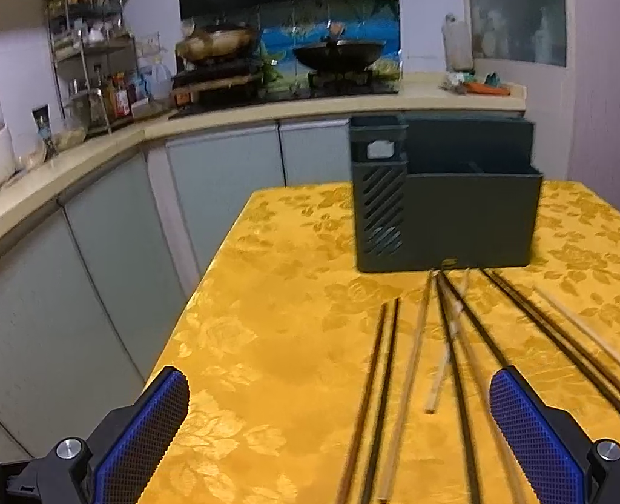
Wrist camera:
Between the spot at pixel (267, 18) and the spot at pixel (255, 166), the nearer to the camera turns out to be the spot at pixel (255, 166).
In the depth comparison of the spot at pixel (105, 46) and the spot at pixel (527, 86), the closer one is the spot at pixel (527, 86).
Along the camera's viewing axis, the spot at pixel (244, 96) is 47.2 inches out.
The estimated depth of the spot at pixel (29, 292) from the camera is 22.9 inches.
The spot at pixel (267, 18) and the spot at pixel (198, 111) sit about 23.0 inches from each other.
